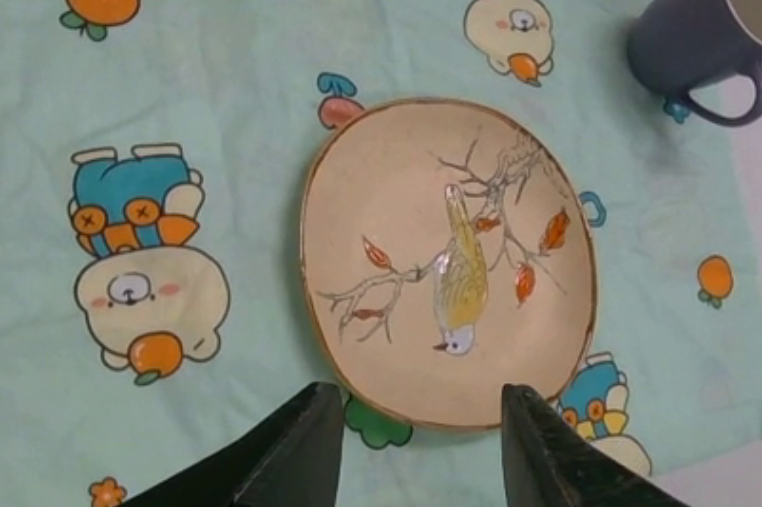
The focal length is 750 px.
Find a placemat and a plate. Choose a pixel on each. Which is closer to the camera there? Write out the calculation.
Placemat: at (88, 88), depth ≈ 37.1 cm
Plate: at (451, 268), depth ≈ 44.6 cm
Depths: 37.1 < 44.6
Closer: placemat
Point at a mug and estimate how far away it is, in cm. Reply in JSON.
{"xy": [730, 12], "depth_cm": 46.4}
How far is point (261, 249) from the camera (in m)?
0.397
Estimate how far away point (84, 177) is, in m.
0.363
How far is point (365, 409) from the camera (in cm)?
41.6
